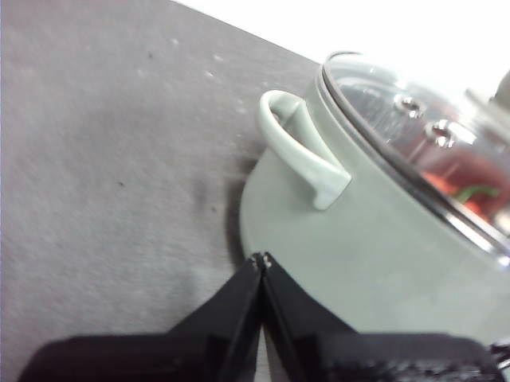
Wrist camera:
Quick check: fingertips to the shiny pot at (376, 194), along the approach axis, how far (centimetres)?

4.0 cm along the approach axis.

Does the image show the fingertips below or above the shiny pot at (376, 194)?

The fingertips appear below the shiny pot at (376, 194) in the image.

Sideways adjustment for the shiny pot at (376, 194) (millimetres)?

Maybe 53 mm right.

